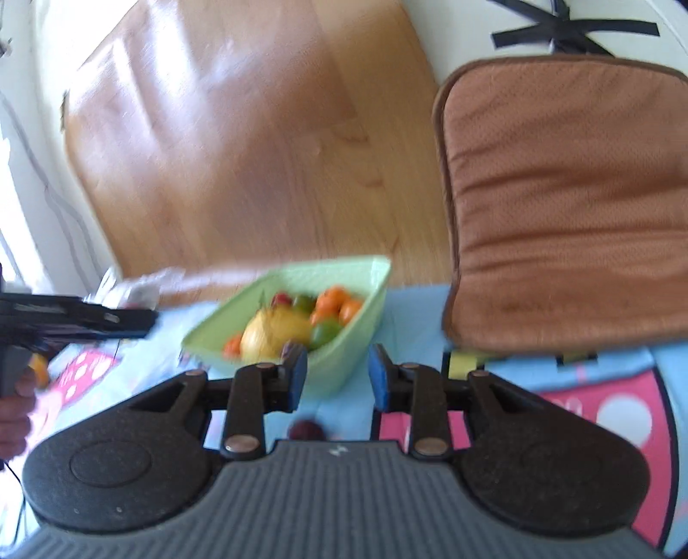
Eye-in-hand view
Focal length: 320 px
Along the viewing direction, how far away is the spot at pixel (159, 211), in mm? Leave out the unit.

511

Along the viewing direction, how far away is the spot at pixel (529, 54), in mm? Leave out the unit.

222

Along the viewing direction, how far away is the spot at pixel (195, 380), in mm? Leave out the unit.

81

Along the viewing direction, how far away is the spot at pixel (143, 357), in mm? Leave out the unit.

387

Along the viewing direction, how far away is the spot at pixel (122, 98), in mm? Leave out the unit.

404

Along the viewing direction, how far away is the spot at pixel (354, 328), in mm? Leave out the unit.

224

